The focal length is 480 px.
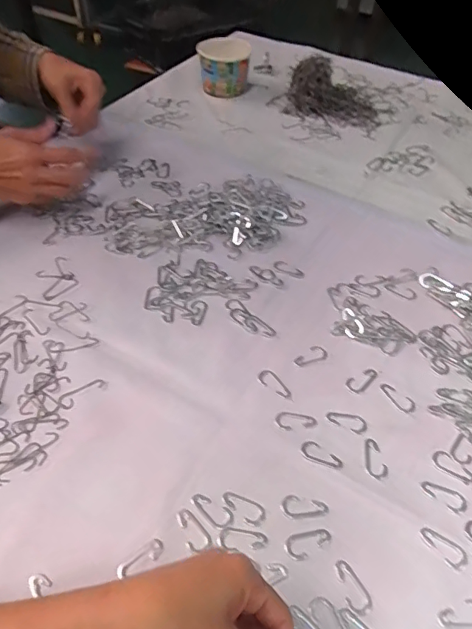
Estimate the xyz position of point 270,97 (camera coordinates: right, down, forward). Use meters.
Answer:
(0.062, -0.387, 0.857)

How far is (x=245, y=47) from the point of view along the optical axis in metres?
0.807

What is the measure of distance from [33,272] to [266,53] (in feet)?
2.107

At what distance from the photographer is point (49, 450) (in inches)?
16.43

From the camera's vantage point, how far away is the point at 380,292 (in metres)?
0.553

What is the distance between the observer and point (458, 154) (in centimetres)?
74.8

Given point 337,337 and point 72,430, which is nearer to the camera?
point 72,430

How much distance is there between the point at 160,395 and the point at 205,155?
40.3 centimetres

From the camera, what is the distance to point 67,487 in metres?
0.396

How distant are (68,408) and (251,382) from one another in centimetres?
17.2

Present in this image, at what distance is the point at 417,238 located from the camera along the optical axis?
0.620 meters

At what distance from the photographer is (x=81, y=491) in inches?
15.48

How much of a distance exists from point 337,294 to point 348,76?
584mm

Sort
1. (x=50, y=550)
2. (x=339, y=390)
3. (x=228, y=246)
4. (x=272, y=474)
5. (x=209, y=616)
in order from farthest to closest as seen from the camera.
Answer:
(x=228, y=246)
(x=339, y=390)
(x=272, y=474)
(x=50, y=550)
(x=209, y=616)

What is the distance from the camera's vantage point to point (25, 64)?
24.79 inches

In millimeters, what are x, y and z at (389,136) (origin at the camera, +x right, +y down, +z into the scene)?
(250, -290, 784)

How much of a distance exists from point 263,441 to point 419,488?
5.38 inches

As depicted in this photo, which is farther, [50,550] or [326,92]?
[326,92]

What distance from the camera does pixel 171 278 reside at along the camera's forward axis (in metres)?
0.555

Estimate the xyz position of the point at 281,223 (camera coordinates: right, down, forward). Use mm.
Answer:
(59, -117, 622)

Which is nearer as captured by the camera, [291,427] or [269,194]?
[291,427]

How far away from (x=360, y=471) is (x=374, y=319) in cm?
17.6

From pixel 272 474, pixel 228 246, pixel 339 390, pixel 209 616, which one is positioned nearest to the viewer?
pixel 209 616
